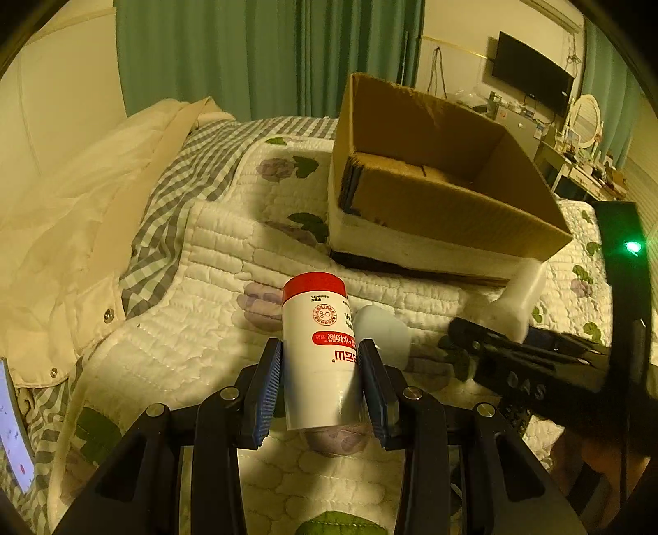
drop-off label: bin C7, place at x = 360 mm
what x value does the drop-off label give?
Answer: The label gives x = 360 mm.
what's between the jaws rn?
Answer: a white bottle with a red lid
How far back from the lens is the spot at x=375, y=203? Report lengths in cm.
Answer: 14.1 cm, roughly.
Depth of the point @ x=382, y=333 from the viewer? Report lengths in cm.
Answer: Roughly 17.0 cm from the viewpoint.
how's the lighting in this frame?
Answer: warm, yellowish indoor light
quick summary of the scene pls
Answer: A bedroom seen from a gripper camera, with an open cardboard box, a few white items and a cream garment on a flowered quilt, and green curtains and a wall-mounted TV behind.
Of the red cap @ x=314, y=282 and the flowered quilt @ x=198, y=329, which sits deeper in the scene?
Answer: It's the flowered quilt.
